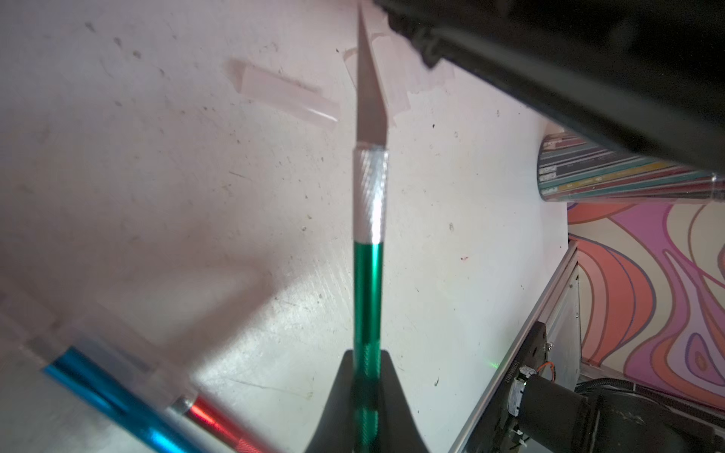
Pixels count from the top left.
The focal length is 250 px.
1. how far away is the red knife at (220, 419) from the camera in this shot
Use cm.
10.5 centimeters
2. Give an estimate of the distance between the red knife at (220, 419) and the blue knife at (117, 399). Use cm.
3.8 centimeters
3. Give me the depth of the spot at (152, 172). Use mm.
87 millimeters
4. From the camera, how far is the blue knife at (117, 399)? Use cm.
8.4 centimeters
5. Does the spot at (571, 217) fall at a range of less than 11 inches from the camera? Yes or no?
no
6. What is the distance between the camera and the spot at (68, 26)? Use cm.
7.3 centimeters
